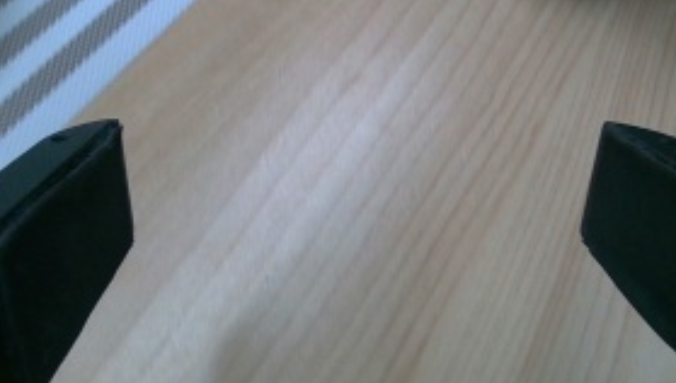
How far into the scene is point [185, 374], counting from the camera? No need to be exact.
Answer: ~15 centimeters
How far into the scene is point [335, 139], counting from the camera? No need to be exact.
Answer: ~18 centimeters
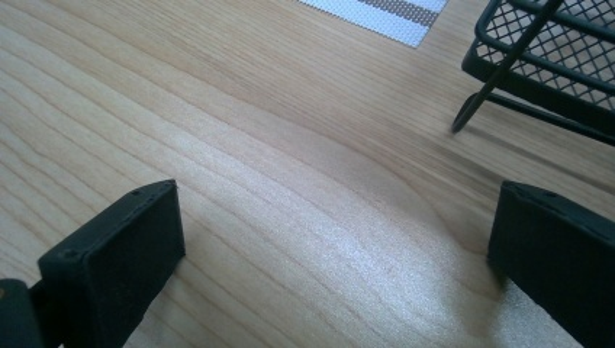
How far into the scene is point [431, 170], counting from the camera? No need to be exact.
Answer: ~11 centimeters
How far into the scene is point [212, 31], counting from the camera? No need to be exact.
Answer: ~14 centimeters
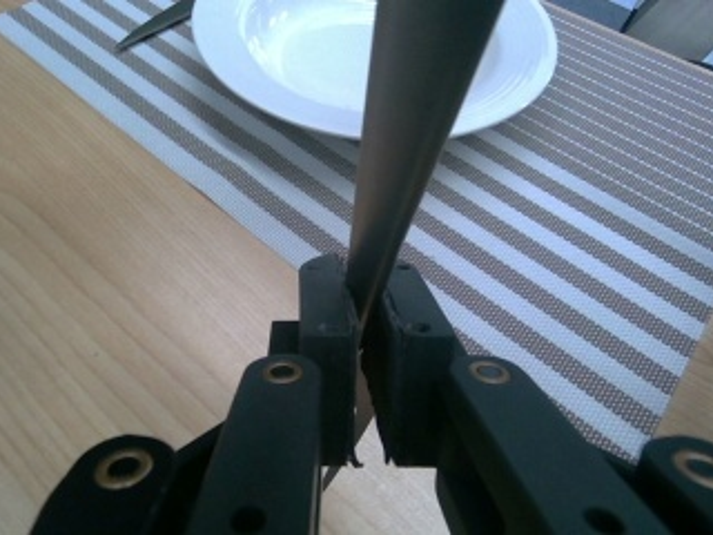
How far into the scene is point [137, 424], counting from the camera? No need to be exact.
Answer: ~18 centimeters
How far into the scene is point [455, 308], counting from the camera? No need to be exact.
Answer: ~23 centimeters
